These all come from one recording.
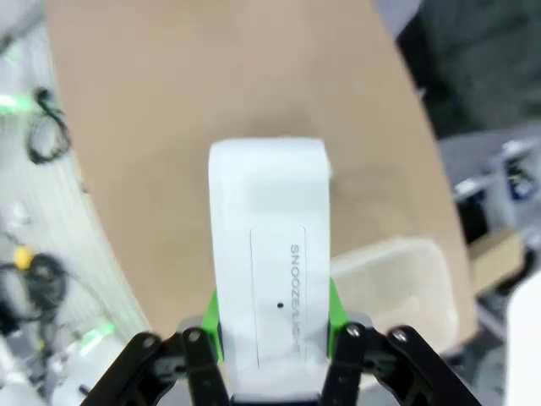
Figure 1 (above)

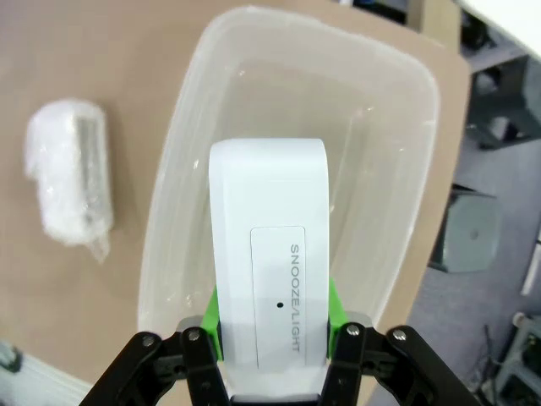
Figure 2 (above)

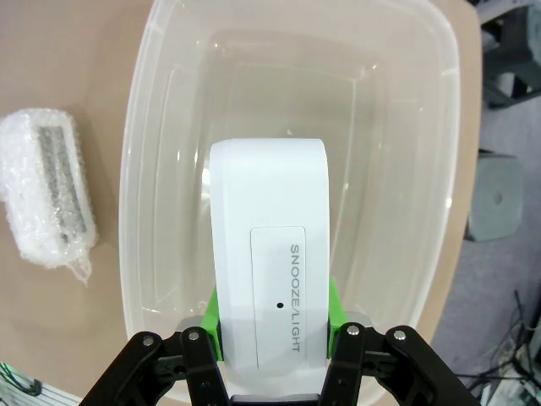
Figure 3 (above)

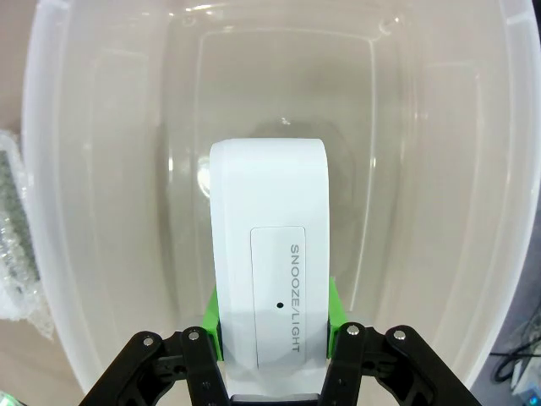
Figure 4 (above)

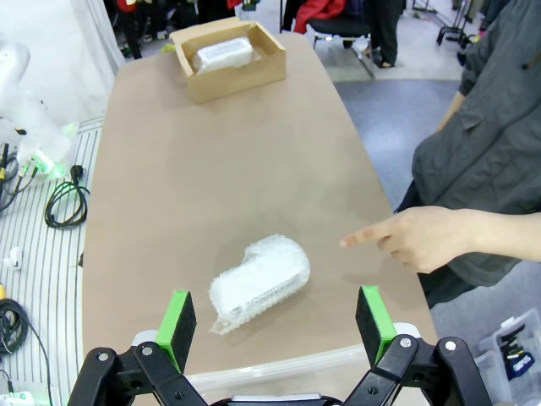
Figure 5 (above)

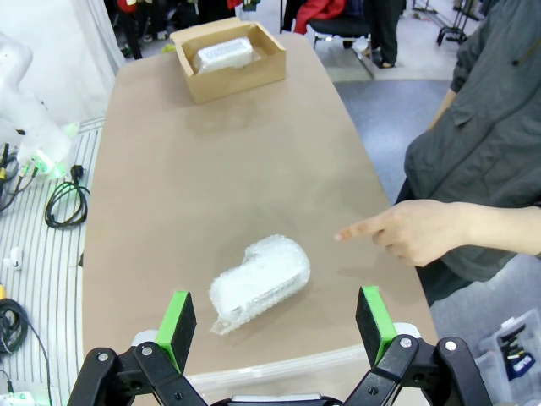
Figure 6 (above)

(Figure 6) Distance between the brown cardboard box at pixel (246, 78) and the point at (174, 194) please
33.9 centimetres
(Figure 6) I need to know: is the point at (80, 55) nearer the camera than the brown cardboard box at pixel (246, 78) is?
No
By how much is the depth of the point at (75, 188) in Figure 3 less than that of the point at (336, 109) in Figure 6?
44.4 centimetres
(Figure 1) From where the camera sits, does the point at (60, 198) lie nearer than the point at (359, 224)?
No
